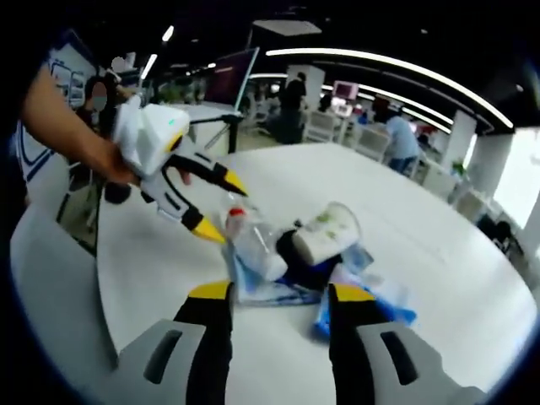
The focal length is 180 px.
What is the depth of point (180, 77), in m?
3.294
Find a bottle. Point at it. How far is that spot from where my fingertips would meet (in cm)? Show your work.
Where the fingertips would meet: pixel (293, 278), depth ≈ 12.8 cm
Bottle: pixel (254, 238), depth ≈ 22.3 cm
Ahead = object depth − fingertip depth = 22.3 − 12.8 = 9.5 cm
Right of the fingertips ≈ -4.2 cm
Down from the fingertips ≈ -1.3 cm
Distance = √(ahead² + right² + down²) = √(9.5² + (-4.2)² + (-1.3)²) = 10.5 cm
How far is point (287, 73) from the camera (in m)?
3.944
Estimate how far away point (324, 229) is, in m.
0.225
